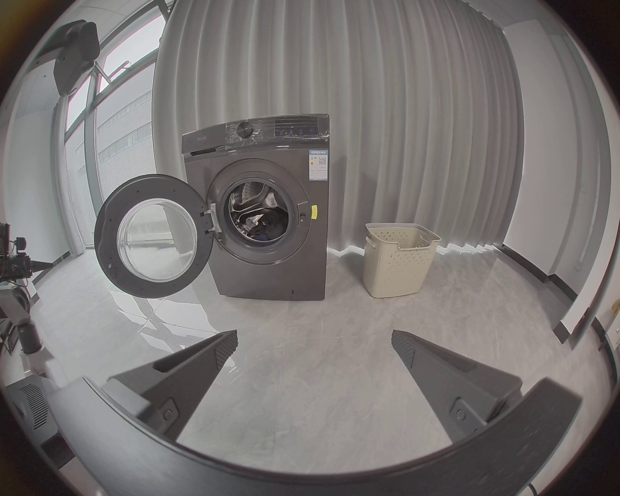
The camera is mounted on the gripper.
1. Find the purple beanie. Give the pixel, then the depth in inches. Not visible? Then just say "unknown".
unknown
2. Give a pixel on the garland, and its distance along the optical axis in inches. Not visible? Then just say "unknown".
unknown
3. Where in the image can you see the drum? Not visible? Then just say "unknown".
x=258, y=222
